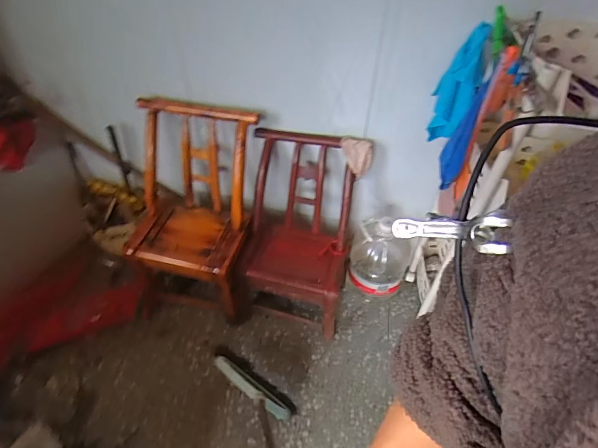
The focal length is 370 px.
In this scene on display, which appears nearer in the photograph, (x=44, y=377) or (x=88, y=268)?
(x=44, y=377)

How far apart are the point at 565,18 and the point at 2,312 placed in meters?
2.02

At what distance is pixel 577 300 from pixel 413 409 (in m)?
0.21

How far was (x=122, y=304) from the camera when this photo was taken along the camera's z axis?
56.64 inches

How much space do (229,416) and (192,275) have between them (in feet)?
1.61

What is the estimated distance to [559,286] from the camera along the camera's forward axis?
0.17 metres

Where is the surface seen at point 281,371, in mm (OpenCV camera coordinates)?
(-62, 533, 1319)

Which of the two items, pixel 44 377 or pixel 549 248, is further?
pixel 44 377

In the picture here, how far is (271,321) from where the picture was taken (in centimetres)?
144.5

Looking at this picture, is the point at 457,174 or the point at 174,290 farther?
the point at 174,290

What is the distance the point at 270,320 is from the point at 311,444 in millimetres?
449

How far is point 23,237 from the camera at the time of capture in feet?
4.75

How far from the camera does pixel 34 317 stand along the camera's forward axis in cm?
149.4

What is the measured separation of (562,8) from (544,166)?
860mm

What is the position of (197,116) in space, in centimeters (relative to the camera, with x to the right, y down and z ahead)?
(-33.1, -35.2, 119.5)

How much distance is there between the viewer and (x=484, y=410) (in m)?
0.28

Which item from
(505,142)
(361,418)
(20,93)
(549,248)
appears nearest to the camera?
(549,248)

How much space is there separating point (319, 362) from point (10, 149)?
4.218ft

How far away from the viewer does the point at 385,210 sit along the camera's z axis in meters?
1.43

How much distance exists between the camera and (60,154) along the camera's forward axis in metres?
1.45

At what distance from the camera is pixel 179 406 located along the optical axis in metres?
1.25

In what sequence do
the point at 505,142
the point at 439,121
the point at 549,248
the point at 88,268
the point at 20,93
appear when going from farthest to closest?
the point at 88,268, the point at 20,93, the point at 439,121, the point at 505,142, the point at 549,248

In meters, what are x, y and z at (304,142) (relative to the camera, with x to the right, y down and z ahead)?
(0.018, -0.281, 1.255)
